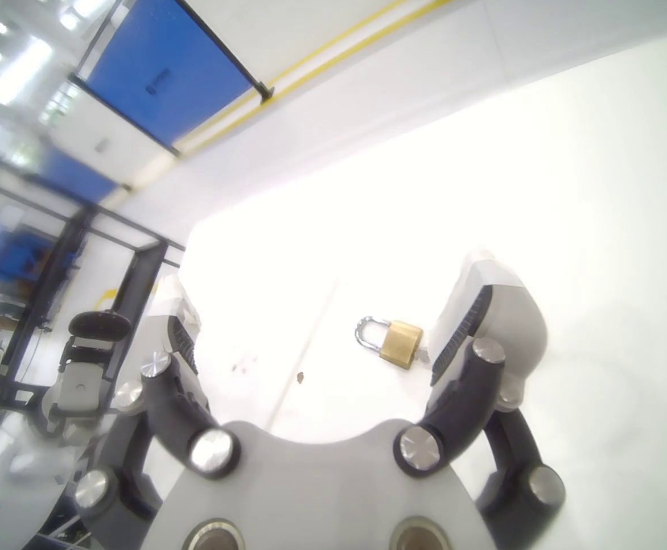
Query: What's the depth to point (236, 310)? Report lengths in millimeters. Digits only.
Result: 474
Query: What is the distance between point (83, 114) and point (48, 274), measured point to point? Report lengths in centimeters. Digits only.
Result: 259.7
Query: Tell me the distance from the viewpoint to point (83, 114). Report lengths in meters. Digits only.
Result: 2.518
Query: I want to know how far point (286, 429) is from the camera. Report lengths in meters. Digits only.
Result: 0.338
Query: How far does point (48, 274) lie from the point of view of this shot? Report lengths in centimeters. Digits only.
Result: 104.5
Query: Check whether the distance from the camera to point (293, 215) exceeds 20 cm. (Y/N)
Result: Y.
